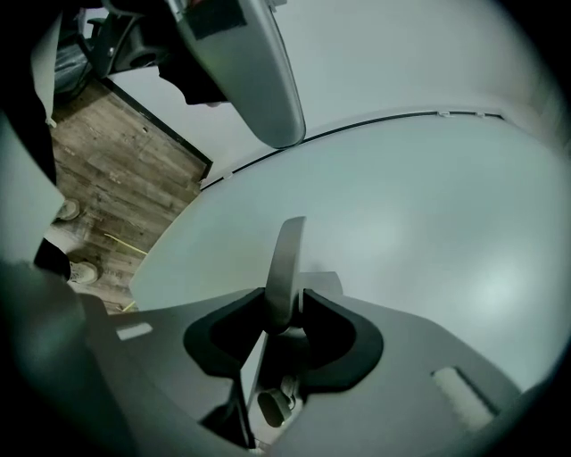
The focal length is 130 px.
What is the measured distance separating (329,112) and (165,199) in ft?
3.698

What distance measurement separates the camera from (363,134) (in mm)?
495

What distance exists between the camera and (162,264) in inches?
25.25

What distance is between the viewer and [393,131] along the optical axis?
0.430 meters

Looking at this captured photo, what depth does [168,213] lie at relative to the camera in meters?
0.751

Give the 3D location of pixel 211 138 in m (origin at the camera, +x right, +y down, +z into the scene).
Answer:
(-0.528, -0.615, 0.774)

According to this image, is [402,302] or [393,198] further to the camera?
[393,198]

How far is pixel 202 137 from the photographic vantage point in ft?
2.457

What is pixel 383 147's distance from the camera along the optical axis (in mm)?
427

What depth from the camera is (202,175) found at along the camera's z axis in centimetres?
96.8

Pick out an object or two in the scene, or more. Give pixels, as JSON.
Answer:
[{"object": "handle blade", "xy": [287, 260]}]

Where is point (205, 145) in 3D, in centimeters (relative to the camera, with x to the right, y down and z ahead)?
(-59.3, -60.0, 81.5)

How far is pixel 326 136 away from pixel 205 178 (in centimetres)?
91.6

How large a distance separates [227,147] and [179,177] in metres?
0.409

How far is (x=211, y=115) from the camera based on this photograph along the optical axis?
619mm

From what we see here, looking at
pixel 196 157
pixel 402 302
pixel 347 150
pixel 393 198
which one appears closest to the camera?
pixel 402 302

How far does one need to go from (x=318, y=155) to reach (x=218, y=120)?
671 millimetres

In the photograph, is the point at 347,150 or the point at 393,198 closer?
the point at 393,198
